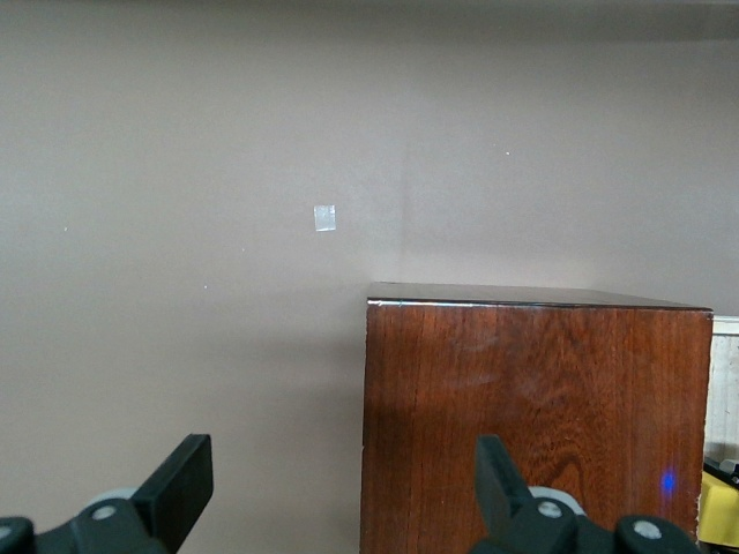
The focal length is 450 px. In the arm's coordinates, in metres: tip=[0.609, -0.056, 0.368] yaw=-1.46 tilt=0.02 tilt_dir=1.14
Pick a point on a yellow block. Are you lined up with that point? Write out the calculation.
Yellow block: at (719, 496)
Where the gripper would land: (364, 349)
Gap right in the picture: about 0.296 m
Gap up in the picture: about -0.143 m
Picture right, in the arm's axes = (cos(yaw), sin(yaw)) = (cos(-1.46), sin(-1.46)) = (0.111, -0.994)
Picture up, in the arm's axes = (-sin(yaw), cos(yaw)) = (0.994, 0.111)
Move = gap right * picture right + gap up * picture up = 0.296 * (0.111, -0.994) + (-0.143) * (0.994, 0.111) = (-0.109, -0.310) m
New position = tip + move = (0.609, -0.056) + (-0.109, -0.310) = (0.500, -0.366) m
Length of the move = sqrt((-0.109)^2 + (-0.310)^2) = 0.329 m
Lined up (within 0.02 m)? 0.329 >= 0.02, so no
